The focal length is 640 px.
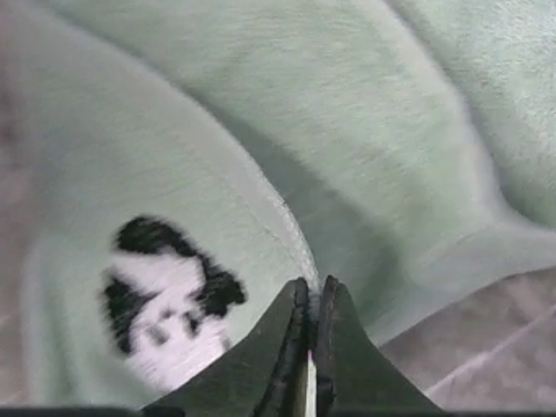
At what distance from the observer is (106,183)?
0.228 m

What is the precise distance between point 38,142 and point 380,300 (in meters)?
0.134

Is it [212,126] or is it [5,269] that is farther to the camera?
[5,269]

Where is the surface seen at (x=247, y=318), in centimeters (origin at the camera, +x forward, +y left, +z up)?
(21.3, 1.0, -3.6)

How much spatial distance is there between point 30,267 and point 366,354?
190 mm

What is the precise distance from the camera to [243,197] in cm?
20.5

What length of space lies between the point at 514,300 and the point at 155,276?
120mm

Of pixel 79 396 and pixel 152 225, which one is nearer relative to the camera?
pixel 152 225

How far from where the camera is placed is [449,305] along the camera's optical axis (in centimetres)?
19.6

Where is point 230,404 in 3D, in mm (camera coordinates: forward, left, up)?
(80, 6, -24)

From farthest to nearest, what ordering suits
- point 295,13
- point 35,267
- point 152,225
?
point 35,267 > point 152,225 > point 295,13

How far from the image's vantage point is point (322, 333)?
0.360 feet

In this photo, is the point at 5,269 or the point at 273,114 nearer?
the point at 273,114

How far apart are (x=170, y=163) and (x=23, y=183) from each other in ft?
0.229

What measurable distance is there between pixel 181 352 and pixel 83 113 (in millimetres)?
89

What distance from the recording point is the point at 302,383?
9.0 centimetres

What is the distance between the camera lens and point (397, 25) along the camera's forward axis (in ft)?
0.599

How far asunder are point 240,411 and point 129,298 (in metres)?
0.162

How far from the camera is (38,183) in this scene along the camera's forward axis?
9.50 inches

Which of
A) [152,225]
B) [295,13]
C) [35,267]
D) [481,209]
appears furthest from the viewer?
[35,267]

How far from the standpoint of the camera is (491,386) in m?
0.200

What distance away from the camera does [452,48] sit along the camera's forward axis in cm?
18.3

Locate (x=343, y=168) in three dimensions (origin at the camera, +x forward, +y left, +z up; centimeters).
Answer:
(19.7, -2.0, 1.2)
